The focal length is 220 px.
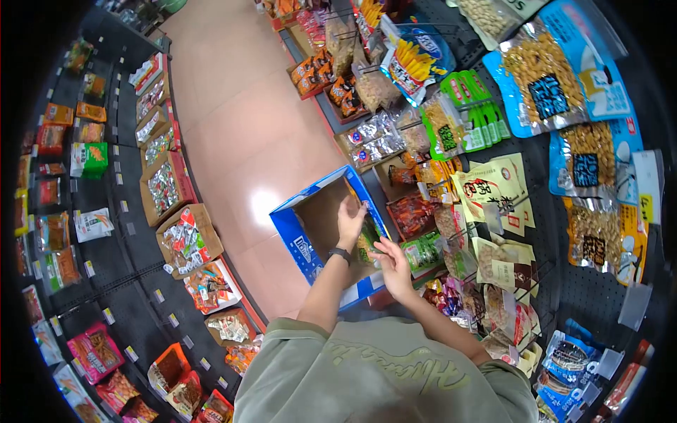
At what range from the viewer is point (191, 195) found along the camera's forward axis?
1012 millimetres

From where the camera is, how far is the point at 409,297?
0.374 metres

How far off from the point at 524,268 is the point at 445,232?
0.424m

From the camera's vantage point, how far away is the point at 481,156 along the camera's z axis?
0.557 meters

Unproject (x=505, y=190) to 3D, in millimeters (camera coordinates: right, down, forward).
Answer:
(352, -68, 387)

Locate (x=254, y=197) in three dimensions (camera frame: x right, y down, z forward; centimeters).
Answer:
(-59.9, -15.3, 129.6)

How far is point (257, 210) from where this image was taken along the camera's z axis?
4.237 ft

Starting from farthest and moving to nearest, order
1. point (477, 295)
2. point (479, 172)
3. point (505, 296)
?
1. point (477, 295)
2. point (479, 172)
3. point (505, 296)

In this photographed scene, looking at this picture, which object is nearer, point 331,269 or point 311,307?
point 311,307

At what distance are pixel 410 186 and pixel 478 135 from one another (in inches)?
25.69

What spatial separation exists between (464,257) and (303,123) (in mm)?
1041

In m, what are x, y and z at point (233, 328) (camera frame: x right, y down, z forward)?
(-0.705, 0.664, 1.080)

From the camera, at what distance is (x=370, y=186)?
41.45 inches

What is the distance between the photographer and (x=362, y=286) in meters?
0.569

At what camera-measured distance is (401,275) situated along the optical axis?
0.388m

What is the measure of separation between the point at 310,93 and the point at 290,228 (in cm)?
76.6

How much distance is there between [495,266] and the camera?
470 mm

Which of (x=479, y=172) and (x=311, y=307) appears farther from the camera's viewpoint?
(x=479, y=172)

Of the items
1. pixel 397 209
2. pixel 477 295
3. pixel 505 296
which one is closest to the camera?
pixel 505 296

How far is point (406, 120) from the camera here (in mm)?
700

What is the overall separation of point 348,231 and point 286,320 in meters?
0.250

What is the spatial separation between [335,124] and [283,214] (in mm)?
666

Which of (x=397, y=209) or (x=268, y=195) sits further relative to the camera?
(x=268, y=195)
